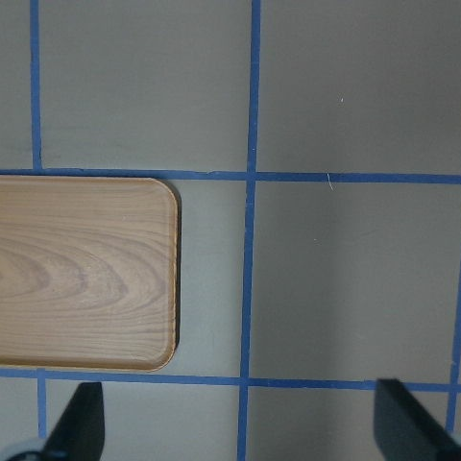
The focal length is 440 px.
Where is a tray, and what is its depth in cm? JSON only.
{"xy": [41, 271], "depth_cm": 51.8}
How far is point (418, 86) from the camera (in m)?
0.481
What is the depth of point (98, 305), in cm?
52.0
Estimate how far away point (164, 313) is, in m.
0.517
